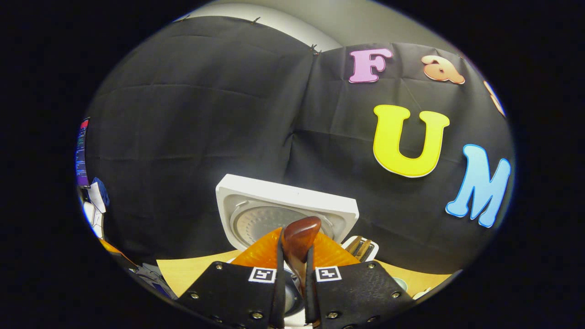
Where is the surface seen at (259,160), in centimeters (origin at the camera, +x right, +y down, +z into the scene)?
(-20.5, -4.9, 86.3)

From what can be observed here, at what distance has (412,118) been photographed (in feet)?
1.38

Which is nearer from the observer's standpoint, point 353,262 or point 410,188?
point 353,262

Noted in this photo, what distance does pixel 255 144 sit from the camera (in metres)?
0.82

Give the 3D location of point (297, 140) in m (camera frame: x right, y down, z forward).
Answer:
(0.027, -0.199, 0.932)

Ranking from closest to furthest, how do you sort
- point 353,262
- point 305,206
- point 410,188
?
point 353,262 < point 305,206 < point 410,188

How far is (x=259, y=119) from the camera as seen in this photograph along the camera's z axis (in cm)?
79.6

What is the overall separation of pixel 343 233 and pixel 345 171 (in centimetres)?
49.0

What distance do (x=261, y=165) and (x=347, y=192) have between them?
0.52 metres

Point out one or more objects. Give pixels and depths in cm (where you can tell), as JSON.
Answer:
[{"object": "wooden table", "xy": [192, 271]}, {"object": "screen", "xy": [82, 152]}, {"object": "spoon", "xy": [297, 242], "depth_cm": 9.4}, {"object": "lid", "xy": [283, 212], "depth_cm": 20.6}, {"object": "white toaster", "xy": [361, 247], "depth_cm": 33.7}]

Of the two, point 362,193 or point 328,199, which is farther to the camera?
point 362,193

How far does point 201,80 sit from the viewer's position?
1.982 feet

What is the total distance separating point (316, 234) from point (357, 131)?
644 millimetres

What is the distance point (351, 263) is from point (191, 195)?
901mm

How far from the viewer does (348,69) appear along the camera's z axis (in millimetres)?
652

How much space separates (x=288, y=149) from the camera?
961 mm

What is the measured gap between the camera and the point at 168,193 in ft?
2.12

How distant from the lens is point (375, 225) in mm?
518
